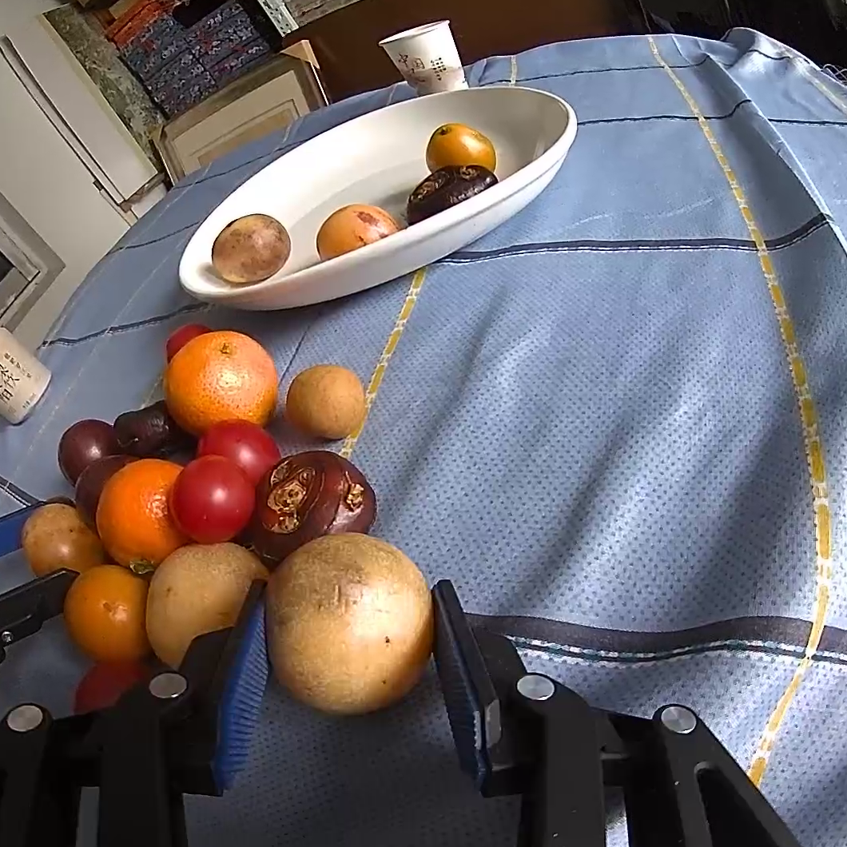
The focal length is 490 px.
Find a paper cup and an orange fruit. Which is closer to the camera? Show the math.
Paper cup: pixel (423, 53), depth: about 33.5 cm
Orange fruit: pixel (220, 377), depth: about 18.2 cm
Comparison: 18.2 < 33.5
Closer to the camera: orange fruit
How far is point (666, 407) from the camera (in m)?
0.127
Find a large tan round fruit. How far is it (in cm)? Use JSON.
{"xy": [348, 604], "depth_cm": 10.5}
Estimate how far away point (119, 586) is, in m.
0.155
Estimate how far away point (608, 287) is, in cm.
16.5
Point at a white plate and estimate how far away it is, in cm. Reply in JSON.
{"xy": [371, 157], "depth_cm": 32.7}
